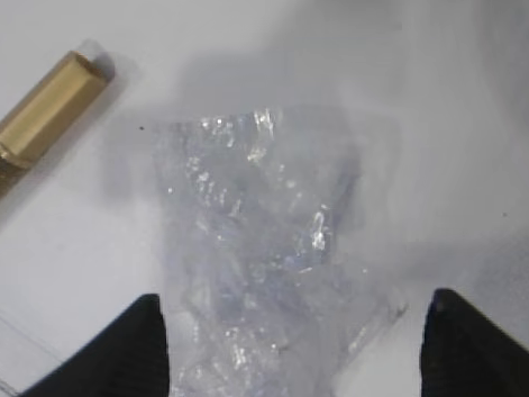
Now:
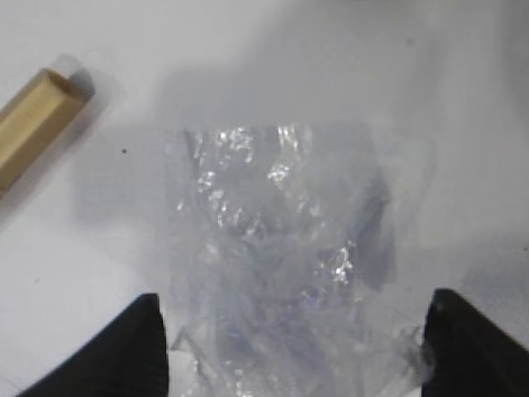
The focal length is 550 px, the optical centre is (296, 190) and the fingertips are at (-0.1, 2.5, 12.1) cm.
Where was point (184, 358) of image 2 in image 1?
[184, 317]
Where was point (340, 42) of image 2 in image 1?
[330, 30]
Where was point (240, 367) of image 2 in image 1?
[235, 324]
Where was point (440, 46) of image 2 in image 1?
[421, 34]
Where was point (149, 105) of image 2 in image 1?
[167, 87]
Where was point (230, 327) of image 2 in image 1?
[223, 290]
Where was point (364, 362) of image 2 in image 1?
[343, 312]
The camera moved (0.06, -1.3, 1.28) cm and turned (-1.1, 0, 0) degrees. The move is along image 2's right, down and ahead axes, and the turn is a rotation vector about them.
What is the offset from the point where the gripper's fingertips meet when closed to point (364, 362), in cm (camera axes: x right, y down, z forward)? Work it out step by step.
Match in image 1: (343, 312)
Lens distortion: small
Corrected for the turn = (343, 312) rotated by (1.1, 0, 0) degrees = (343, 301)
Parallax in y = 301 - 362 = -61 px
Pixels from centre = 301 - 190 = 111 px
Depth = (focal length * move down - pixels from centre * move ahead) / parallax = (550 * (-1.3) - 111 * 1.28) / (-61) = (-715 - 142.08) / (-61) = -857.08 / (-61) = 14.1 cm
Right of the camera = (x - centre x) * depth / focal length = (364 - 296) * 14.1 / 550 = 1.7 cm
Down from the camera = (y - centre y) * depth / focal length = (362 - 190) * 14.1 / 550 = 4.4 cm
From the fingertips = (right, down, depth) - fingertips = (1.7, 4.4, 14.1) - (-0.1, 2.5, 12.1) = (1.8, 1.9, 2.0) cm
Is that point where the fingertips would close? no
